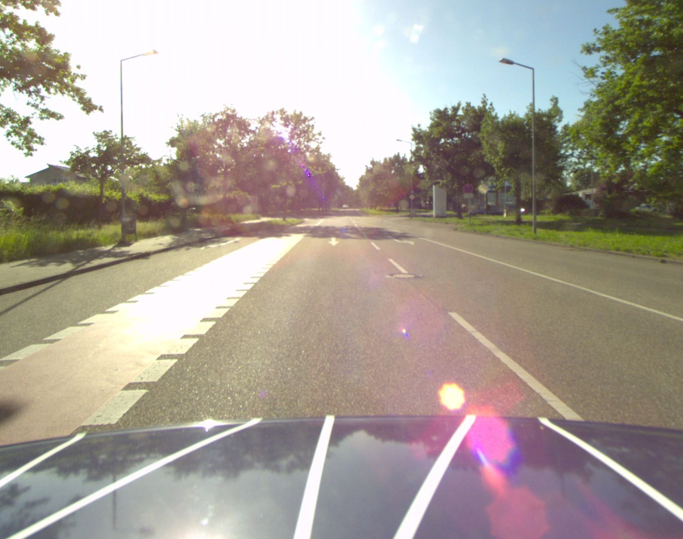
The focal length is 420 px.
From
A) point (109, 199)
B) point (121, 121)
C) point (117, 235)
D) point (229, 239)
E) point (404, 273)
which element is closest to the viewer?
point (404, 273)

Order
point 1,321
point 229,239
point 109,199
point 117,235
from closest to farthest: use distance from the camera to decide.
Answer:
point 1,321 → point 117,235 → point 229,239 → point 109,199

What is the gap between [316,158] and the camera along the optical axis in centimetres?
3701

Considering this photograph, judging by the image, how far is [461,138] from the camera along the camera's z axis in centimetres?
3413

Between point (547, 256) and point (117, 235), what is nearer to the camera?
point (547, 256)

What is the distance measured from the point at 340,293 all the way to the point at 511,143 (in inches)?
845

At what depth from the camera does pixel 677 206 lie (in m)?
25.5

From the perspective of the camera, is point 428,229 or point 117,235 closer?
point 117,235

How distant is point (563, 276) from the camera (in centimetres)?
1032

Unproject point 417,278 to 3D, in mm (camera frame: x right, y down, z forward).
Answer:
(1714, 182, 9638)

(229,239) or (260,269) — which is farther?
(229,239)

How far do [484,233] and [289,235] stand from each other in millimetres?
11256

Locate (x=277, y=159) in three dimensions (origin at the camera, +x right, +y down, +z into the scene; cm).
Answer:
(-568, -962, 3543)

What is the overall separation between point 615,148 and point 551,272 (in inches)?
292

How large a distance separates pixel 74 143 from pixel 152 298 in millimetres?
16381

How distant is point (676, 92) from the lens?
11.5m

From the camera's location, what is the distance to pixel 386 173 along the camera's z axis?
70.5m

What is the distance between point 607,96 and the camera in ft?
46.2

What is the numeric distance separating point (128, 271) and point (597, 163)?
17958mm

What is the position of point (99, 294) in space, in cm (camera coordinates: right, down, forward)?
(-503, 50, 866)

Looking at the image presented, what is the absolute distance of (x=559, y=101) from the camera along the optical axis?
2366cm

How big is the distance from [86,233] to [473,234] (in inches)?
821

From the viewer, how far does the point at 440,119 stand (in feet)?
118
